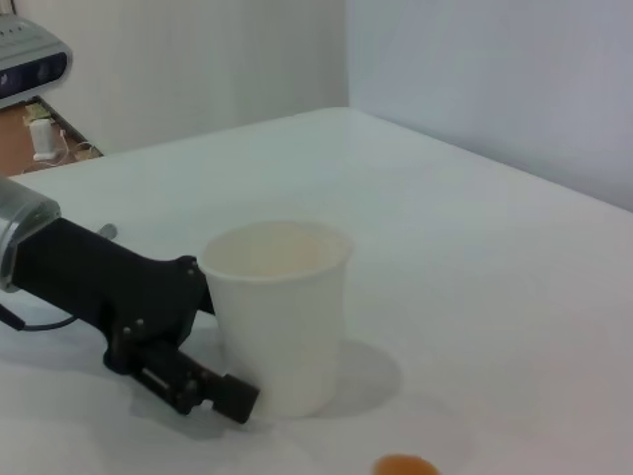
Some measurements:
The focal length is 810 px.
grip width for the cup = 2.4in
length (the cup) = 3.8in
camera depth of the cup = 14.1in
